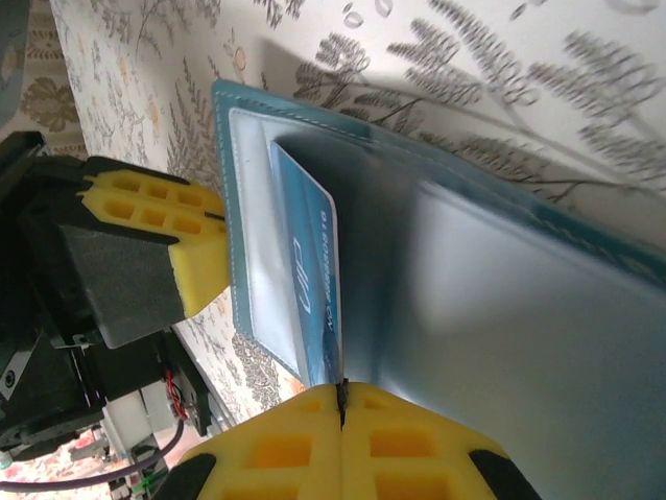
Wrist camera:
Q1. Find the distance between the point at (515, 264) and the camera. Report lengths in inches.
A1. 2.8 inches

Q2. Kindly provide the distance between the point at (515, 264) and the point at (422, 72). Report lengths in inches.
A2. 1.7 inches

Q3. How much distance lies between the point at (402, 143) and the point at (26, 81), point to point, in inches?
A3. 23.3 inches

Q4. What distance separates the point at (217, 61) from the camera, in inches?
A4. 6.2 inches

Q5. Which is farther from the spot the photo was taken from, the point at (422, 72) or the point at (165, 233)?
A5. the point at (165, 233)

